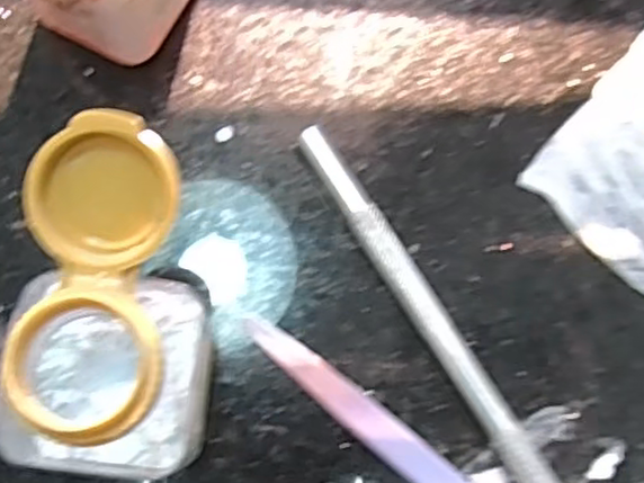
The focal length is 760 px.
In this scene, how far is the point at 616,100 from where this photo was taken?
237mm

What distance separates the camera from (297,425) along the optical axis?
0.208 meters

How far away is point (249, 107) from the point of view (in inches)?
8.93

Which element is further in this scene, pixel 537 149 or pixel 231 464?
pixel 537 149

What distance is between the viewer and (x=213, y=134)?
0.736ft

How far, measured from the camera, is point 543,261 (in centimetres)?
22.4

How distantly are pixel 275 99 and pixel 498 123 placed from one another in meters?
0.068

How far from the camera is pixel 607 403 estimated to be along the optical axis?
0.216m

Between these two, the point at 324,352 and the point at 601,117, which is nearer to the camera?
the point at 324,352

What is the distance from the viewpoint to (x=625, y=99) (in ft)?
0.779

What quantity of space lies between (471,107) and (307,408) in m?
0.102

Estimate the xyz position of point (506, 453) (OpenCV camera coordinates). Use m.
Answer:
(0.048, 0.055, 0.207)

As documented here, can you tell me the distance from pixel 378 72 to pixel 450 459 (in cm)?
11.3

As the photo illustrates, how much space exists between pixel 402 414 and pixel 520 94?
10.3 cm

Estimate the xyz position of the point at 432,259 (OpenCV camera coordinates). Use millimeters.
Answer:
(31, 5, 221)

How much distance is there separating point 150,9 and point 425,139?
89 millimetres

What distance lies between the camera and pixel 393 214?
22.2cm

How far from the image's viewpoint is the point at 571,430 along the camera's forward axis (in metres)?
0.214

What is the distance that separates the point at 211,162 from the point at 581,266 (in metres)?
0.111

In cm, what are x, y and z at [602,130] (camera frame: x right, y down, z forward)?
(8.5, -3.4, 23.5)
